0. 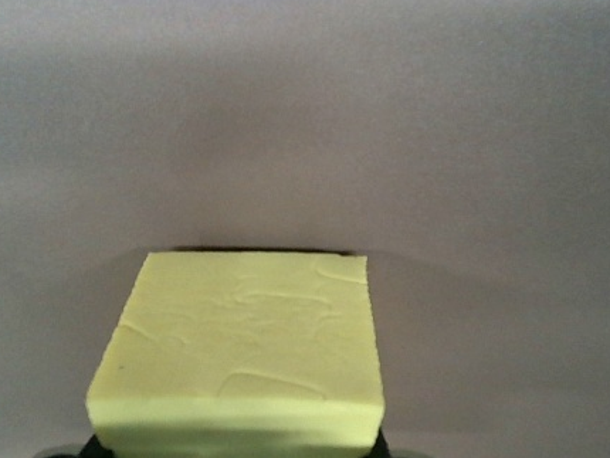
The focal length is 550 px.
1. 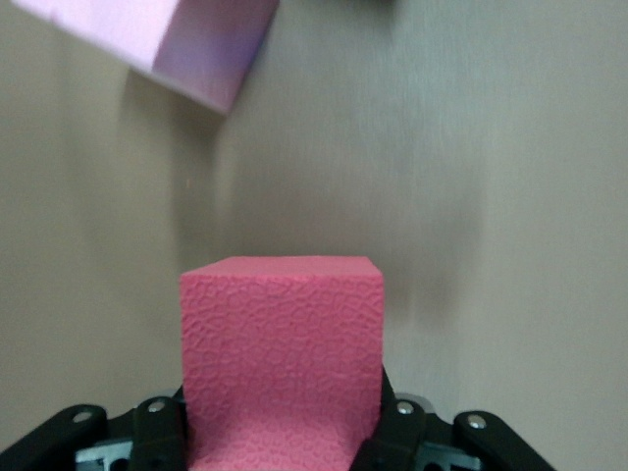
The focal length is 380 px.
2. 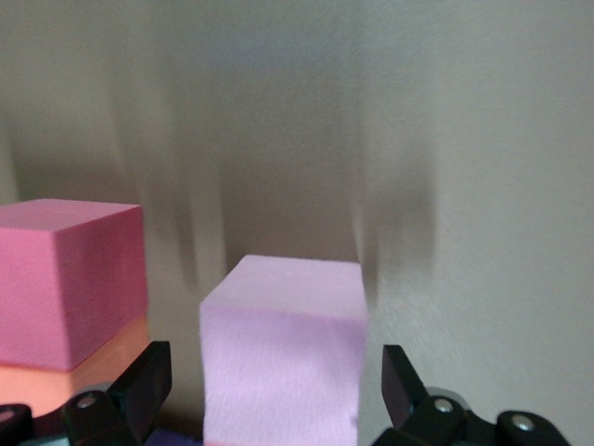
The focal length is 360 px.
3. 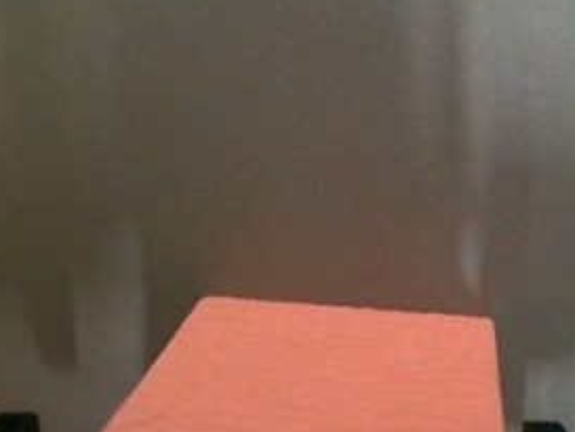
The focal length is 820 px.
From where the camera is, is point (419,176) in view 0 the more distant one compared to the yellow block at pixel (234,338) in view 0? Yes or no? yes
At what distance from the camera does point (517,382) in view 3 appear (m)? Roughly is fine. 0.16 m
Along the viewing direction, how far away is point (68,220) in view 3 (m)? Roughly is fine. 0.17 m
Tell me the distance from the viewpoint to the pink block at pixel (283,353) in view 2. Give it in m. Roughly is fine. 0.12 m
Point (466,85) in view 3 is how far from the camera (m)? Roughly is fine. 0.15 m
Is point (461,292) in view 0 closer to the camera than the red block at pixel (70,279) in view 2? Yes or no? no
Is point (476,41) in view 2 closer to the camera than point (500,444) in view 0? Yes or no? yes
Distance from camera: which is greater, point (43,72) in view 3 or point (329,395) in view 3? point (43,72) in view 3
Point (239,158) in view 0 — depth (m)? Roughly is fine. 0.15 m
